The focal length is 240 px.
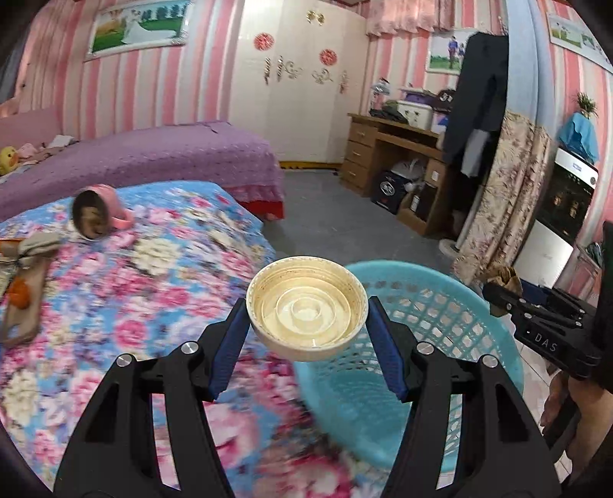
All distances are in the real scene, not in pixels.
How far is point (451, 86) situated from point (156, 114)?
10.085 ft

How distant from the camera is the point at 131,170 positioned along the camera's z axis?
0.734m

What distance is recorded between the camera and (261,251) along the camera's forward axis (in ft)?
1.375

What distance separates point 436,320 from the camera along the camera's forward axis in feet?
0.922

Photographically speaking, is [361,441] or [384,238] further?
[384,238]

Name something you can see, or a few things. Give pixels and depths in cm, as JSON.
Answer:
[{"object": "cream plastic lid", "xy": [306, 308], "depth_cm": 11.4}, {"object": "blue basket", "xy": [440, 306], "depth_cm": 27.4}]

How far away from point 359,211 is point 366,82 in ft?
6.060

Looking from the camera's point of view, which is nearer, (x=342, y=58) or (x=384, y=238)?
(x=384, y=238)

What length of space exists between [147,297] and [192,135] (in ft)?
4.383

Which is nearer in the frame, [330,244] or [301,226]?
[330,244]

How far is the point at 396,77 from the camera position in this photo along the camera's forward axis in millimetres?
1974

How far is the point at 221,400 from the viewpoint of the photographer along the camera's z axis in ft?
0.403

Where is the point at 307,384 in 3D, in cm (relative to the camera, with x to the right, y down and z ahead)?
(0.1, 9.4, 13.8)

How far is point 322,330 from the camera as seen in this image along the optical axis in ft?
0.338

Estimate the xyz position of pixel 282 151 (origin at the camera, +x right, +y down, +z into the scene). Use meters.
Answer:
(-0.260, -1.003, 2.421)

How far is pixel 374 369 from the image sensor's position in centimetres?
35.9

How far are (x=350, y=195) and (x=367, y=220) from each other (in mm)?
473

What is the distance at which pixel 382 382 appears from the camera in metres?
0.353
